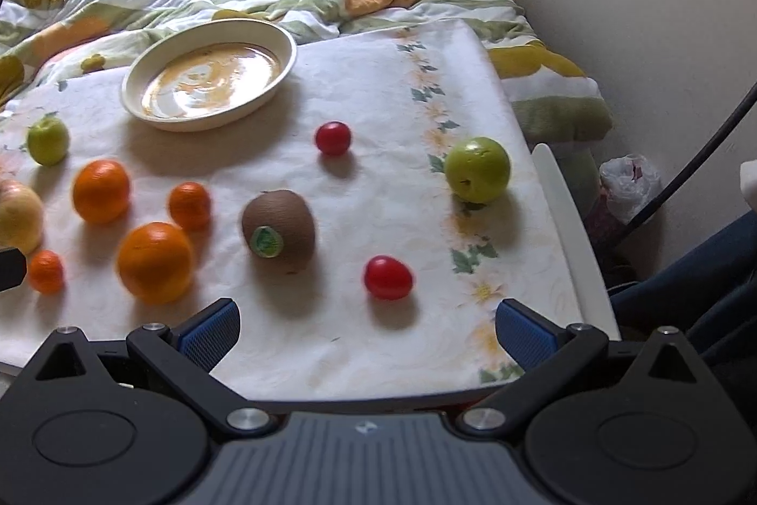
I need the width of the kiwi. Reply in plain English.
The kiwi: about 5.6 cm.
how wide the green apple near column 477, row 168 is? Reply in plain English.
Best guess: 5.3 cm.
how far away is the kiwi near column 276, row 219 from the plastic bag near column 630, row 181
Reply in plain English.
About 75.1 cm, straight-line.
